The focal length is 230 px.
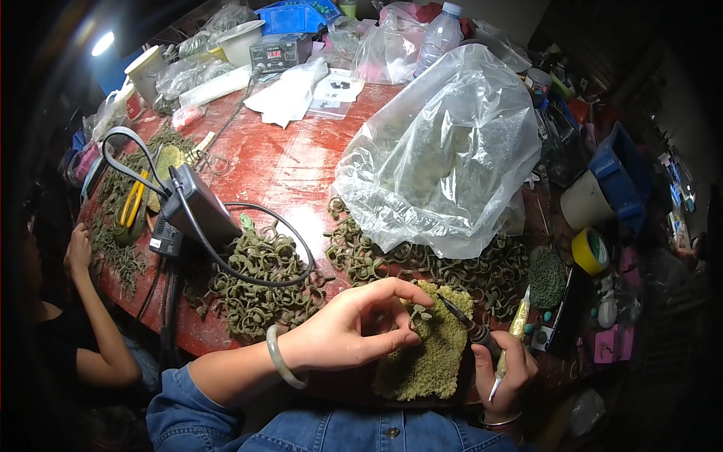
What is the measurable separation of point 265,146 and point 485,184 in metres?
0.336

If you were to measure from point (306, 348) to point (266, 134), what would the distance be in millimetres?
351

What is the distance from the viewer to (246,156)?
0.330 meters

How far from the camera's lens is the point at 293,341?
179 mm

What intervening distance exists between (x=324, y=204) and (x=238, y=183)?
0.148 m

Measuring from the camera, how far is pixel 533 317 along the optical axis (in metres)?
0.292

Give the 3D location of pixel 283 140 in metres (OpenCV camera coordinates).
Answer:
(-0.150, -0.162, 0.347)

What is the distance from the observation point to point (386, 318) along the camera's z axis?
0.231m

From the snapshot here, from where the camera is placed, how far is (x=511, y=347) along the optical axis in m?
0.201

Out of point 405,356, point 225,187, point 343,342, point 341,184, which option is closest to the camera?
point 343,342

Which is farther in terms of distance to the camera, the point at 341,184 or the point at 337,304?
the point at 341,184

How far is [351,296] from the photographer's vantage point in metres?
0.196

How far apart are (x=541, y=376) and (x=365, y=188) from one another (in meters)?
0.409

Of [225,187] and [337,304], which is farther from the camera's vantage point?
[225,187]

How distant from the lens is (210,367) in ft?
0.565

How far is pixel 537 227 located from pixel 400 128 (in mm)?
300

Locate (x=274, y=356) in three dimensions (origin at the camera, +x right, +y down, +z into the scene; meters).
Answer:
(-0.086, 0.104, 0.170)

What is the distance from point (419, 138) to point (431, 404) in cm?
32.3

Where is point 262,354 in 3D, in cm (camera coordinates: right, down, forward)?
(-10.5, 11.2, 18.2)

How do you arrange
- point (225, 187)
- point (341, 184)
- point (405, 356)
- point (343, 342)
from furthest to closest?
1. point (225, 187)
2. point (341, 184)
3. point (405, 356)
4. point (343, 342)

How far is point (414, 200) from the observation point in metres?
0.259

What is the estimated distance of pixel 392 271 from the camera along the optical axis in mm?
295
